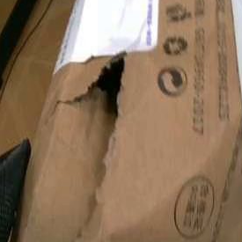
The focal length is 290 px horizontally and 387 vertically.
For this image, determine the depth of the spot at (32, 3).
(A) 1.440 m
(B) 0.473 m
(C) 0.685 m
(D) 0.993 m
A
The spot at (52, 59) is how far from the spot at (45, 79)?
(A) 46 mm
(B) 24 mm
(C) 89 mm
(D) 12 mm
C
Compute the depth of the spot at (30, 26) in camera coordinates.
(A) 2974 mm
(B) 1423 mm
B
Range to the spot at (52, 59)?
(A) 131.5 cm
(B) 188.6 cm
A
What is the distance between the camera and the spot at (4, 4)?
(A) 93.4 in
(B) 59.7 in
B
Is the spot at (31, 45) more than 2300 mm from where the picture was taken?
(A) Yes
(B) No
B
